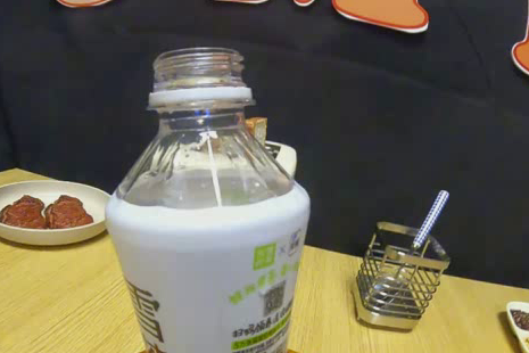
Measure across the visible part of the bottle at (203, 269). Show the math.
Actual size ≈ 4.6 cm
Opposite edges: (119, 261), (296, 278)
Apparent size = √((296 - 119)² + (278 - 261)²) = 178 px
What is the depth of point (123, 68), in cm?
52.0
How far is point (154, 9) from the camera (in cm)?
47.7
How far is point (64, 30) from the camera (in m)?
0.537
